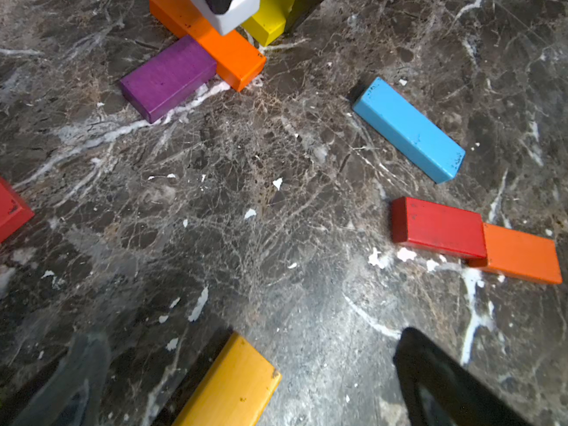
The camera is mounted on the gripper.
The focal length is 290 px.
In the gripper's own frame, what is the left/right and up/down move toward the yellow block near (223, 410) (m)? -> left 0.011 and down 0.068
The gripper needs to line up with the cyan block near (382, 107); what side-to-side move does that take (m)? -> right 0.103
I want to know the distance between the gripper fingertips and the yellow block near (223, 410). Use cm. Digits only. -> 7.0
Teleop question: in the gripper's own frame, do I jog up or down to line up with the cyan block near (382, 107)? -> up
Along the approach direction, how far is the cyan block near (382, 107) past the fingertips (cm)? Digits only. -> 15.5
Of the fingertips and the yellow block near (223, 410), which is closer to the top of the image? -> the fingertips
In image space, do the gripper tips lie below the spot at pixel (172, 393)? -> no
